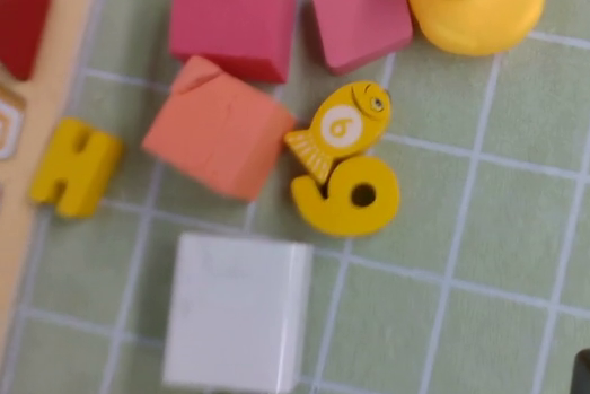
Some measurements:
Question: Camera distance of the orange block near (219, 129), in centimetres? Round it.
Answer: 23

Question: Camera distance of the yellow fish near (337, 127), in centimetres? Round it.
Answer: 25

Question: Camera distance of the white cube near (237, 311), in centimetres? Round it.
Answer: 24

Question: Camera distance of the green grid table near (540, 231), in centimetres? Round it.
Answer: 26

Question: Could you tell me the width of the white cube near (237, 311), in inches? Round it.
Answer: 2

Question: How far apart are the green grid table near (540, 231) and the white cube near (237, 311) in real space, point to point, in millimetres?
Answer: 116

